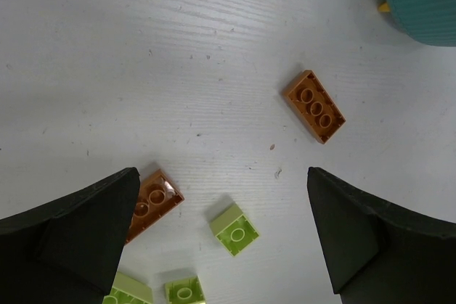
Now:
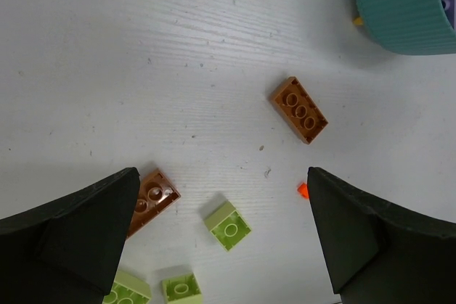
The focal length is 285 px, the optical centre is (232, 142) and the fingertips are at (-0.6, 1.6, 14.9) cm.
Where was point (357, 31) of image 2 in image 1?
[382, 19]
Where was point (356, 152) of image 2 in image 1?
[375, 151]
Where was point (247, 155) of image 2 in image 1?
[257, 155]
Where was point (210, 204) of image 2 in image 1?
[216, 206]
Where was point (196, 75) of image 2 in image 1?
[202, 68]
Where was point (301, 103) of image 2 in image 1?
[316, 99]
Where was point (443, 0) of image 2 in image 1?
out of view
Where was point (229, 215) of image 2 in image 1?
[236, 220]
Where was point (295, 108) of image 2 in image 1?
[310, 105]
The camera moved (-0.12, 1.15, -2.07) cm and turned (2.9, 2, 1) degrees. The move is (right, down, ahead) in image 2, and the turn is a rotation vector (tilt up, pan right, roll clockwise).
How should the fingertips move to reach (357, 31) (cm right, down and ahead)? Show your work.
Match in image 1: (382, 19)
Lens distortion: small
Without the rotation = (382, 19) rotated by (-2.9, -2, -1) degrees = (365, 35)
Parallax in x = 365 - 357 = 8 px, too small to triangulate
Estimated depth: about 29.9 cm
Right of the camera: about 13.3 cm
Down from the camera: about -11.8 cm
From the fingertips = (right, down, depth) - fingertips = (13.3, -11.8, 29.9) - (-0.6, 1.6, 14.9) = (13.9, -13.4, 15.0) cm
Is that point where the fingertips would close? no
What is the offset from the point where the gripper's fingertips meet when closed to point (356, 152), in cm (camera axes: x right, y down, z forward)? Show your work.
Match in image 1: (375, 151)
Lens distortion: small
Without the rotation = (375, 151) rotated by (-2.9, -2, -1) degrees = (363, 163)
Parallax in y = 163 - 152 = 11 px
Pixels from centre = 163 - 142 = 21 px
Depth = (focal length * move down - pixels from centre * move ahead) / parallax = (285 * 1.15 - 21 * (-2.07)) / 11 = (327.75 - (-43.47)) / 11 = 371.22 / 11 = 33.7 cm
Right of the camera: about 14.9 cm
Down from the camera: about 1.1 cm
From the fingertips = (right, down, depth) - fingertips = (14.9, 1.1, 33.7) - (-0.6, 1.6, 14.9) = (15.5, -0.5, 18.8) cm
Is that point where the fingertips would close? no
